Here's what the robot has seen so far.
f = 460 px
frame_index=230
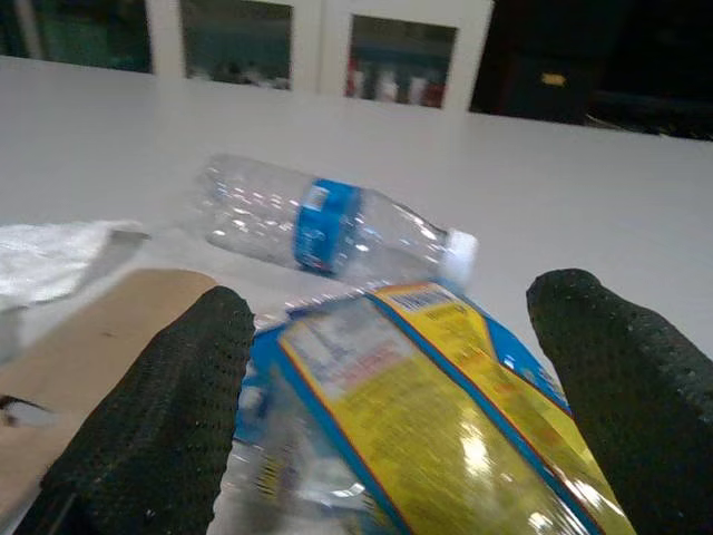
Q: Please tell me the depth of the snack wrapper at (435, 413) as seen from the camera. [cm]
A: ~13.1 centimeters
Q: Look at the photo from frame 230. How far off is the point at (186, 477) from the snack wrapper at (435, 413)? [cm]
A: ~8.2 centimeters
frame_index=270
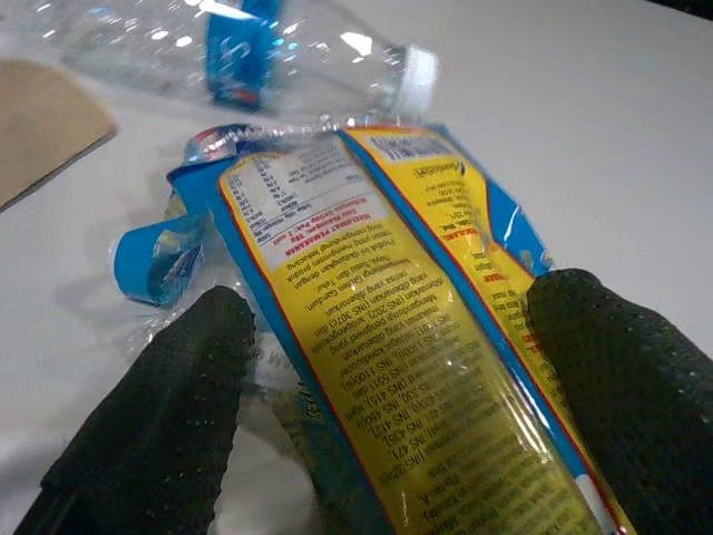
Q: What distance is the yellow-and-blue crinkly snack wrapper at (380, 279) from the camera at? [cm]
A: ~9.6 centimeters
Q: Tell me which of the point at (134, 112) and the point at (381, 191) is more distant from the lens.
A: the point at (134, 112)
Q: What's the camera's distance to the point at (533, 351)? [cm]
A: ~9.2 centimeters
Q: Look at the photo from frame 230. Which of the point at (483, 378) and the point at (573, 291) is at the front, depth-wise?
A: the point at (573, 291)
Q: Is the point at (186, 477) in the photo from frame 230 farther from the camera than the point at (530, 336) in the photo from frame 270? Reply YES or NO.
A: NO
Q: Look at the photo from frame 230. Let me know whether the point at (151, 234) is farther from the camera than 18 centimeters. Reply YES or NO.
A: YES
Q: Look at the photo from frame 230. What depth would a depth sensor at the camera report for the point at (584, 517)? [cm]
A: ~11.1 centimeters
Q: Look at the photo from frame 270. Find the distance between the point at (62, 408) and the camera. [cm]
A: ~10.4 centimeters
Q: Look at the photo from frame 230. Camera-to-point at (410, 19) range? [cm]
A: ~93.4 centimeters
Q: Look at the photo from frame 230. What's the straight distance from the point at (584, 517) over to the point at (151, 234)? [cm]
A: ~26.1 centimeters
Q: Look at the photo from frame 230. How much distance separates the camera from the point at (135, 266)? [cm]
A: ~25.0 centimeters
